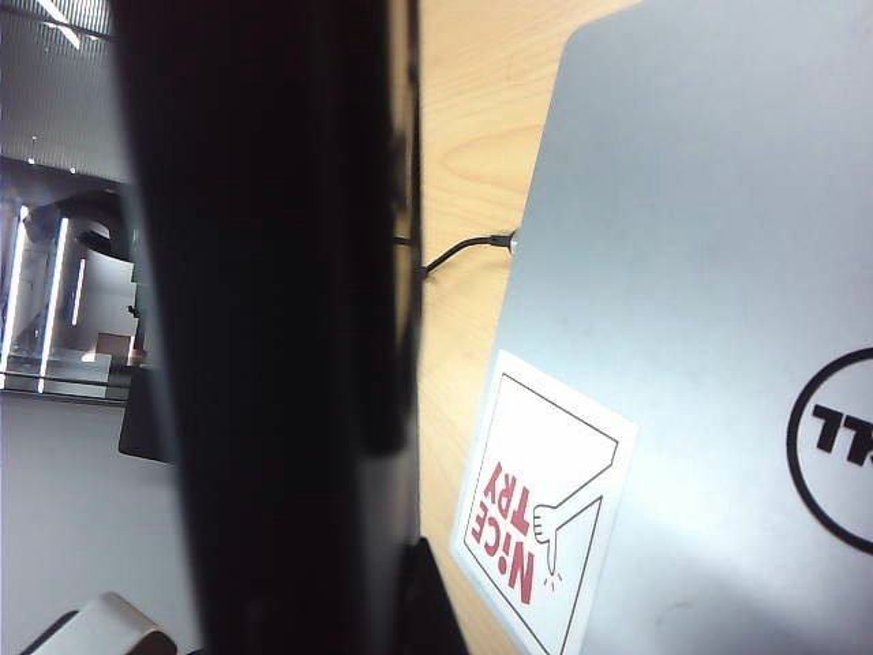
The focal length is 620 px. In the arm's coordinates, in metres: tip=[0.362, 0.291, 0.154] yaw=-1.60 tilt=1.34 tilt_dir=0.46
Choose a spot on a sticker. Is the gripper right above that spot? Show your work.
Sticker: pixel (550, 456)
Where the gripper would land: (791, 602)
Error right in the picture ≈ -0.078 m
Error up in the picture ≈ 0.050 m
Picture right, in the arm's axes = (cos(yaw), sin(yaw)) = (cos(-1.60), sin(-1.60)) = (-0.029, -1.000)
Picture up, in the arm's axes = (-sin(yaw), cos(yaw)) = (1.000, -0.029)
Move = error right · picture right + error up · picture up = -0.078 · (-0.029, -1.000) + 0.050 · (1.000, -0.029) = (0.052, 0.077) m
New position = tip + move = (0.362, 0.291) + (0.052, 0.077) = (0.414, 0.368) m
Distance to move = √(0.052² + 0.077²) = 0.093 m
Lined up (within 0.02 m)? 0.093 ≥ 0.02, so no
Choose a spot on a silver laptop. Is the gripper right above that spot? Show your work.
Silver laptop: pixel (692, 279)
Where the gripper would land: (791, 602)
Error right in the picture ≈ -0.003 m
Error up in the picture ≈ 0.080 m
Picture right, in the arm's axes = (cos(yaw), sin(yaw)) = (cos(-1.60), sin(-1.60)) = (-0.029, -1.000)
Picture up, in the arm's axes = (-sin(yaw), cos(yaw)) = (1.000, -0.029)
Move = error right · picture right + error up · picture up = -0.003 · (-0.029, -1.000) + 0.080 · (1.000, -0.029) = (0.080, 0.001) m
New position = tip + move = (0.362, 0.291) + (0.080, 0.001) = (0.442, 0.292) m
Distance to move = √(0.080² + 0.001²) = 0.080 m
Lined up (within 0.02 m)? 0.080 ≥ 0.02, so no
